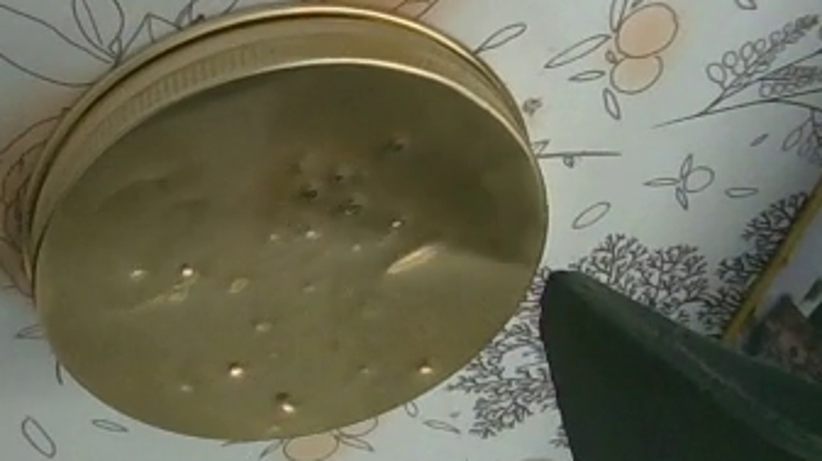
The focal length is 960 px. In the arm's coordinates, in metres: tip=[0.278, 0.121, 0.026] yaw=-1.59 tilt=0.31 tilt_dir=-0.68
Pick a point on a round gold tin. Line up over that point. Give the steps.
Round gold tin: pixel (286, 220)
Going straight down, the gripper lands at: (262, 290)
Gap right in the picture: about 0.004 m
Gap up in the picture: about 0.014 m
Picture right, in the arm's axes = (cos(yaw), sin(yaw)) = (cos(-1.59), sin(-1.59)) = (-0.019, -1.000)
Picture up, in the arm's axes = (-sin(yaw), cos(yaw)) = (1.000, -0.019)
Move = gap right * picture right + gap up * picture up = 0.004 * (-0.019, -1.000) + 0.014 * (1.000, -0.019) = (0.014, -0.004) m
Goal = tip + move = (0.278, 0.121) + (0.014, -0.004) = (0.292, 0.117) m
Length of the move = sqrt(0.014^2 + (-0.004)^2) = 0.015 m
Lined up already (within 0.02 m)? 0.015 < 0.02, so yes
